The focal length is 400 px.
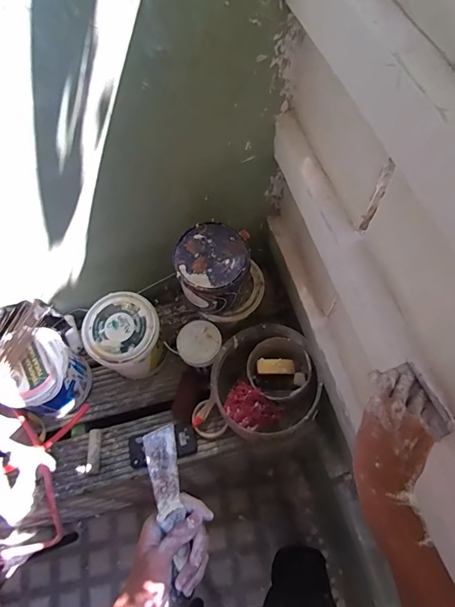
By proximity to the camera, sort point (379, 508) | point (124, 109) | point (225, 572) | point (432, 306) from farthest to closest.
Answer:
1. point (225, 572)
2. point (124, 109)
3. point (432, 306)
4. point (379, 508)

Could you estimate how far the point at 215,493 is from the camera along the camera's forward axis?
1.400 metres

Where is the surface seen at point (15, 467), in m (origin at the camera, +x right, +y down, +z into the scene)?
(-0.513, 0.396, 0.975)

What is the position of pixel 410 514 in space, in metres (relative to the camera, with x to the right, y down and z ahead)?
(0.179, 0.206, 0.393)

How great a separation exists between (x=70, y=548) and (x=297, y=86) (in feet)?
4.920

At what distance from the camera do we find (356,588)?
1.275 metres

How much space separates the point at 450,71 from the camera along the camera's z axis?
0.355 metres

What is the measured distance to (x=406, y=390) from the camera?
1.557 feet

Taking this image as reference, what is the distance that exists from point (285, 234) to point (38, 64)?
59.2 cm

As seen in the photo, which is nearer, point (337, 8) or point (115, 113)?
point (337, 8)

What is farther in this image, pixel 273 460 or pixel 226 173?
pixel 273 460

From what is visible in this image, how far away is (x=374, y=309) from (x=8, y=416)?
87.7 cm

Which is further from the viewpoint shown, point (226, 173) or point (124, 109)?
point (226, 173)

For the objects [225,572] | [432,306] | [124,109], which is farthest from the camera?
[225,572]

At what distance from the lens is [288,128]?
74.3 cm

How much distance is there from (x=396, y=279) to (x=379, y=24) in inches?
11.69

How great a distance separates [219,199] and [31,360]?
21.85 inches

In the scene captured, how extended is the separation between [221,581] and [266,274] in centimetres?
98.9

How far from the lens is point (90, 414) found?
1050 millimetres

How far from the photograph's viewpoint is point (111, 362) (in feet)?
3.011

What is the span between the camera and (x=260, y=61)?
0.649 m

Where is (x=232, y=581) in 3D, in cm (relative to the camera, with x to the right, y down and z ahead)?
(1.6, 89.7, 130.2)

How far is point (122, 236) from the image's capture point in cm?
93.4
